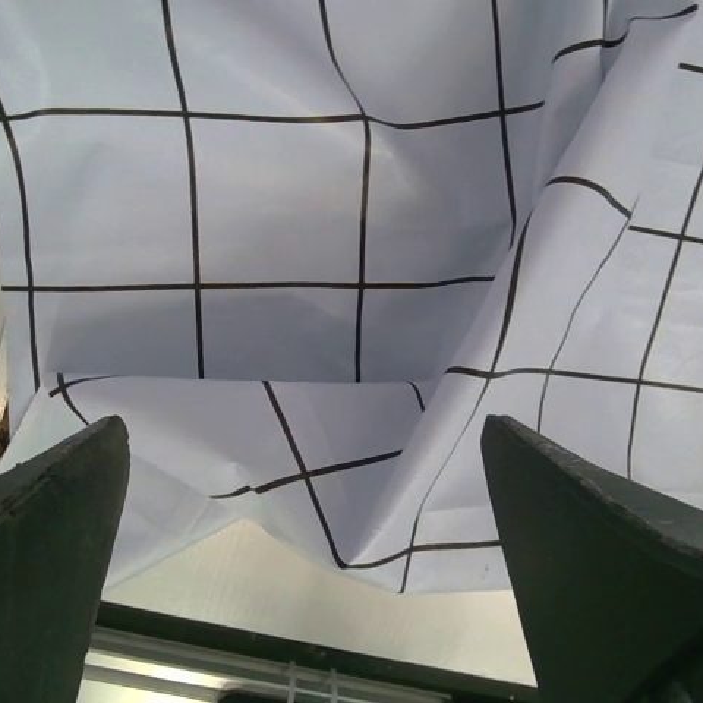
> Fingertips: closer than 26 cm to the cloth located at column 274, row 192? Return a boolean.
true
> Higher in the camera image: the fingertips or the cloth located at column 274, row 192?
the cloth located at column 274, row 192
